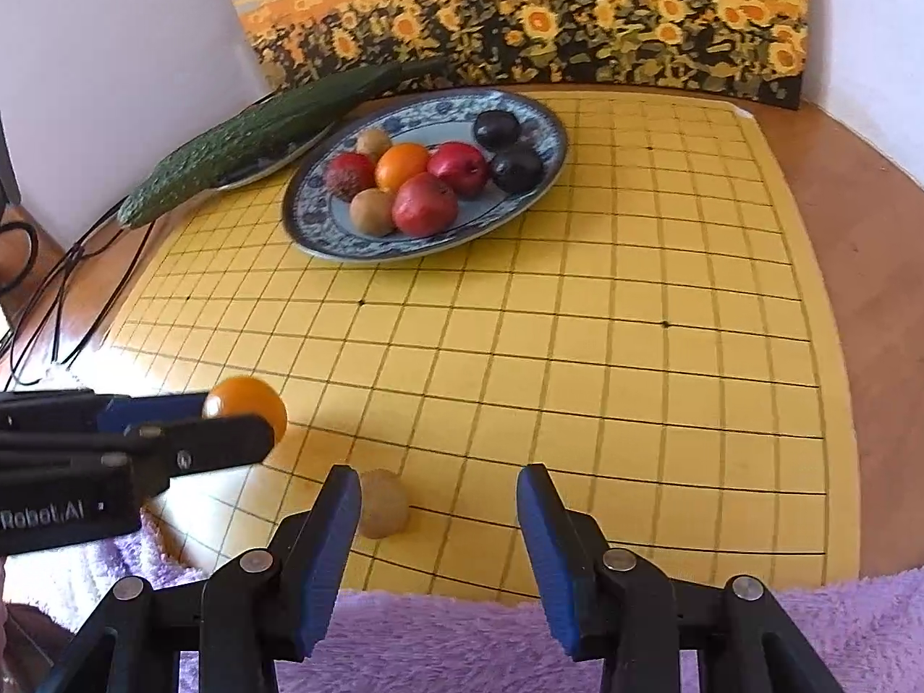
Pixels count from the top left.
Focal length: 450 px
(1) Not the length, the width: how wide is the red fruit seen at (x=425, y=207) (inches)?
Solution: 1.3
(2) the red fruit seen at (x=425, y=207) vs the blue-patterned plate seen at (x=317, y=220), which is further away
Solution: blue-patterned plate
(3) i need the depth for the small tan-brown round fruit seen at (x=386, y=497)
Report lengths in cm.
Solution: 14.2
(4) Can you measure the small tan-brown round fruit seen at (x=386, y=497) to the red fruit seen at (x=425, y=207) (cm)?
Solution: 13.1
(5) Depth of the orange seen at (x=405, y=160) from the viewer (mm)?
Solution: 222
